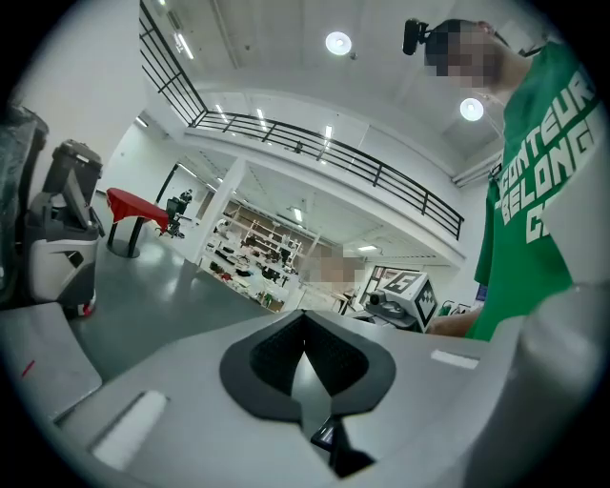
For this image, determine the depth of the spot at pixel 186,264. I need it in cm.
Approximately 231.1 cm
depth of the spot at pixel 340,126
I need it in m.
Approximately 4.124 m
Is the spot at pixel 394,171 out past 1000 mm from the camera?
Yes
